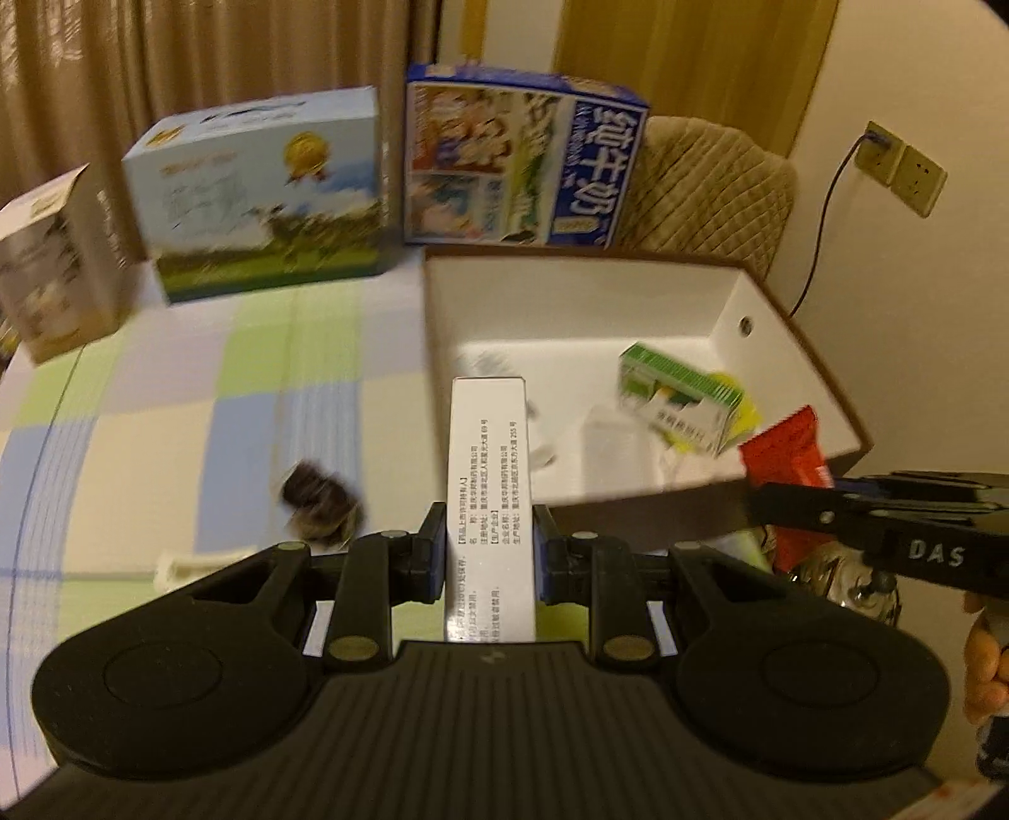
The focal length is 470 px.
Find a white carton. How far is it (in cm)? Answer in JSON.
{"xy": [489, 498], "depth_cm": 13.9}
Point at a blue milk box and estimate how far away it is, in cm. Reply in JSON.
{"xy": [524, 163], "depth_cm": 50.6}
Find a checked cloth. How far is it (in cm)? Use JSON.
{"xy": [164, 410], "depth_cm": 37.8}
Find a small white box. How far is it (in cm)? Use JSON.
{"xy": [489, 452], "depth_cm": 14.7}
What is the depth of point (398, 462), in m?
0.381
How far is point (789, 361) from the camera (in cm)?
39.4
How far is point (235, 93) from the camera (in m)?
0.976
